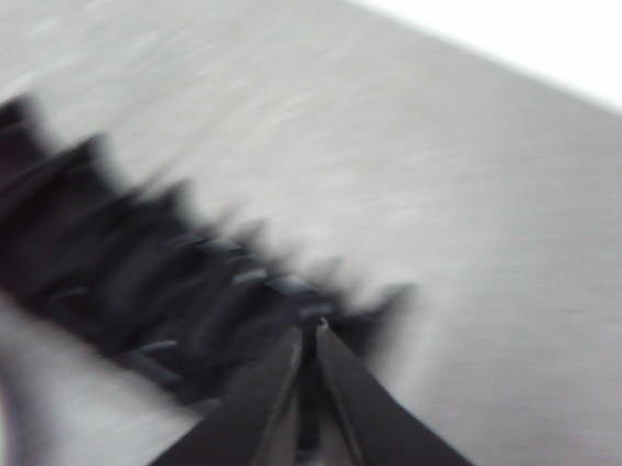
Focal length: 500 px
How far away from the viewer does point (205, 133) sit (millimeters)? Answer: 488 mm
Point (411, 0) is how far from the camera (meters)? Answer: 0.586 m
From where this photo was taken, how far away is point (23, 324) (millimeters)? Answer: 348 mm
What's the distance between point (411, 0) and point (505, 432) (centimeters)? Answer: 47.5 cm
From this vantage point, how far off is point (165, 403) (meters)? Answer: 0.333 m
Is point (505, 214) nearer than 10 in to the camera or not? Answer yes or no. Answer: no
